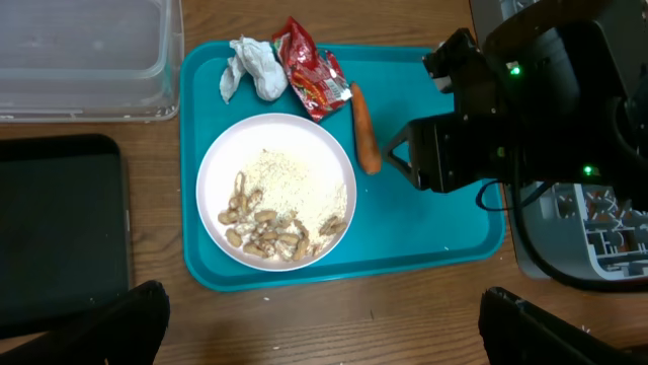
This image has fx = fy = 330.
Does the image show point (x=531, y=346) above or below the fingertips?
below
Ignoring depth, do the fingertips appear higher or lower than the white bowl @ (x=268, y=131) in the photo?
lower
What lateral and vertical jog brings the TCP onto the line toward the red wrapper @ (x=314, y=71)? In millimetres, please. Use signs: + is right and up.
-14, +14
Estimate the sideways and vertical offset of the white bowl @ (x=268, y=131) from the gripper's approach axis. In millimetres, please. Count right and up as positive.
-69, -48
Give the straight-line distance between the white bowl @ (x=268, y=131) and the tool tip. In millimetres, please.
330
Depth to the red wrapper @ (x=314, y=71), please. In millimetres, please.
428
